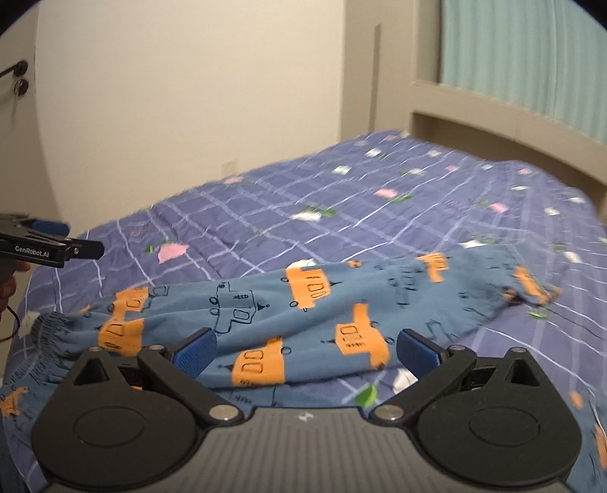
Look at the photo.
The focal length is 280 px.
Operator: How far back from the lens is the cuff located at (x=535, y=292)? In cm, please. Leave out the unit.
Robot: 27.9
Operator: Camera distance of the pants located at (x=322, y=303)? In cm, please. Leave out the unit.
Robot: 29.0
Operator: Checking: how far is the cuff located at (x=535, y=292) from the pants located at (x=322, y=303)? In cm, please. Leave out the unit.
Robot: 28.5
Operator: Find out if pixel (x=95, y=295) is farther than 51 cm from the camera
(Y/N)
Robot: N
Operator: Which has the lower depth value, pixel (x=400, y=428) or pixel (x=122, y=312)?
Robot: pixel (x=400, y=428)
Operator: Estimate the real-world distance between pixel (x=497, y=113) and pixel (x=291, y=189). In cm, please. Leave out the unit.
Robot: 144.3
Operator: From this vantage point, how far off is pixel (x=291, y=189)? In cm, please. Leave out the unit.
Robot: 55.5
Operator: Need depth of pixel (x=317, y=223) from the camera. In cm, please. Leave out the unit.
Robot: 43.6
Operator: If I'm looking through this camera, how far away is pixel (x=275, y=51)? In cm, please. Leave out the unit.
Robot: 125.8
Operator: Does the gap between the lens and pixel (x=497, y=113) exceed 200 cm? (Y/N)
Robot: N
